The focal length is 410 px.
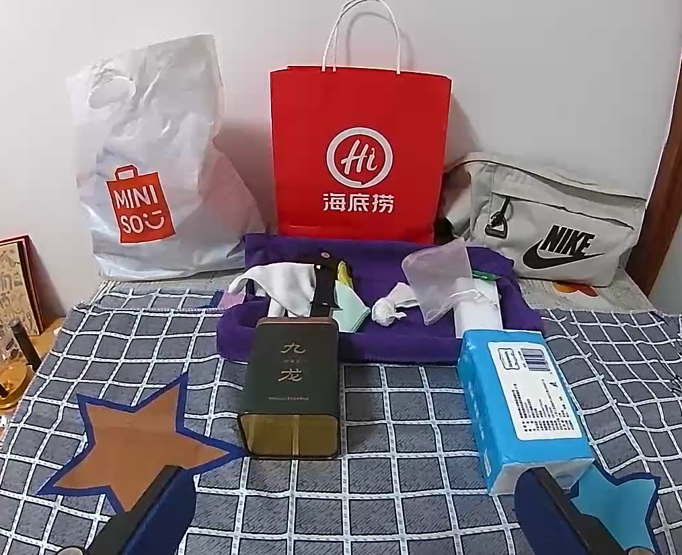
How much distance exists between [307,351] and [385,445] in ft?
0.353

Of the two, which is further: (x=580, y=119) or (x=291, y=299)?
(x=580, y=119)

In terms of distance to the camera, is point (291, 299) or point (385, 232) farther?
point (385, 232)

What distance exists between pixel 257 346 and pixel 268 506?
0.138m

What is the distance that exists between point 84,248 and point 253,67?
47.0cm

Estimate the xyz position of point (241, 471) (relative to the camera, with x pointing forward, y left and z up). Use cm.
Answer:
(31.1, 8.5, -15.8)

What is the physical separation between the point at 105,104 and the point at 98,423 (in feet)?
1.157

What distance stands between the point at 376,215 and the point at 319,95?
184 mm

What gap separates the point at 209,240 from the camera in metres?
0.522

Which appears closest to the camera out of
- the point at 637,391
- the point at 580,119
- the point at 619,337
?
the point at 637,391

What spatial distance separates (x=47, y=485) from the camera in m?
0.269

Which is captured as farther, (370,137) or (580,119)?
(580,119)

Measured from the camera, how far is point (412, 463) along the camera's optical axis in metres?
0.324

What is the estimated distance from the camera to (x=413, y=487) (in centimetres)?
30.4

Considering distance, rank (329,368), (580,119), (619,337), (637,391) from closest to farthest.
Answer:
(329,368) → (637,391) → (619,337) → (580,119)

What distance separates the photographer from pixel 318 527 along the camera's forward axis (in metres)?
0.270

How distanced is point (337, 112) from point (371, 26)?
0.594 feet

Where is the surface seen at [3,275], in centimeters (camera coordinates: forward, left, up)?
(66.7, 71.7, 4.8)

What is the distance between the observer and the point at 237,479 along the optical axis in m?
0.304

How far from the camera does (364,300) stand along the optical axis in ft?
1.704

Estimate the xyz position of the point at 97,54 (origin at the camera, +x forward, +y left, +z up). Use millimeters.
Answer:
(527, 394, 390)

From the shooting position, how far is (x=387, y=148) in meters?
0.522

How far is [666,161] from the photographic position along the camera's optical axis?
1.987ft
